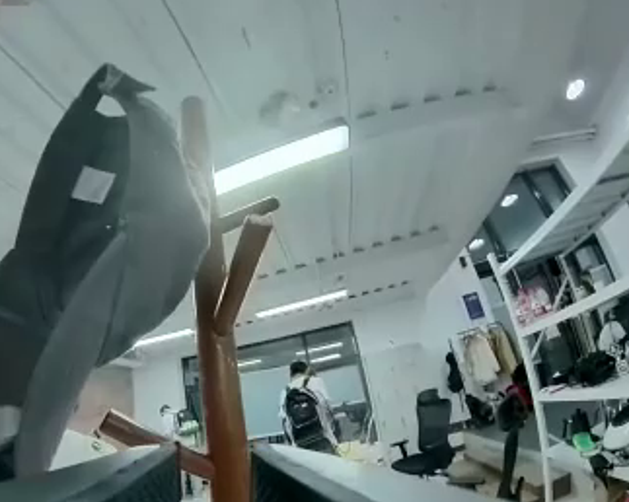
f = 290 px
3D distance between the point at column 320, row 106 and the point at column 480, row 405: 15.8 ft.
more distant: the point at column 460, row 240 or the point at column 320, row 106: The point at column 460, row 240.
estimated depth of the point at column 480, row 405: 13.9 ft.
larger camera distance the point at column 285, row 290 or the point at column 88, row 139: The point at column 285, row 290.
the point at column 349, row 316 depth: 17.2 ft.
